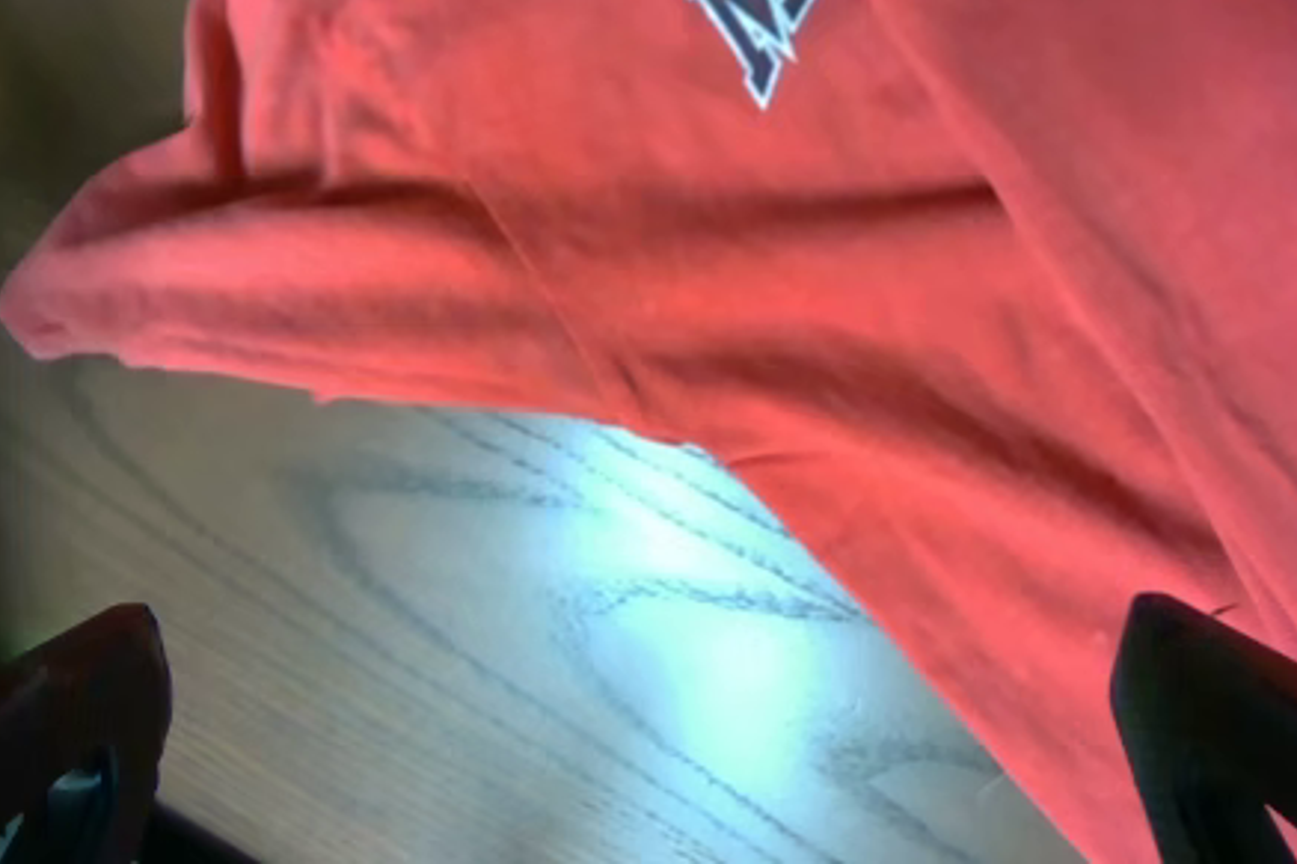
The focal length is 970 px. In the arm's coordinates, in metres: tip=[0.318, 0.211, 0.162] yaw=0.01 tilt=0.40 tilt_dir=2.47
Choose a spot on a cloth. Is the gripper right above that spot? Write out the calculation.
Cloth: pixel (948, 149)
Going straight down, the gripper lands at: (835, 348)
Error right in the image ≈ 0.025 m
Error up in the image ≈ 0.052 m
Image right, in the arm's axes = (cos(yaw), sin(yaw)) = (cos(0.01), sin(0.01)) = (1.000, 0.010)
Image up, in the arm's axes = (-sin(yaw), cos(yaw)) = (-0.010, 1.000)
Move = error right × image right + error up × image up = 0.025 × (1.000, 0.010) + 0.052 × (-0.010, 1.000) = (0.024, 0.052) m
Target = tip + move = (0.318, 0.211) + (0.024, 0.052) = (0.342, 0.263) m
Length of the move = √(0.024² + 0.052²) = 0.057 m
Lined up (within 0.02 m)? 0.057 ≥ 0.02, so no
